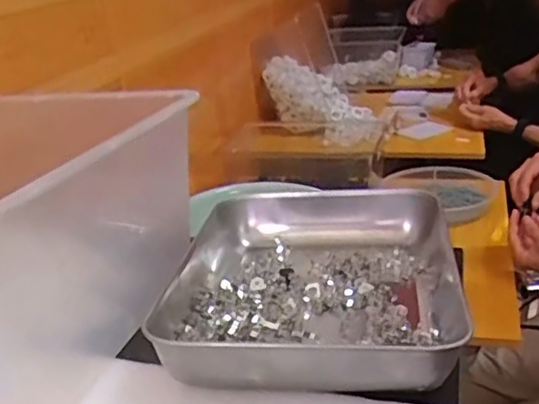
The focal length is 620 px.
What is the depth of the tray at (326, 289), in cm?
46.1
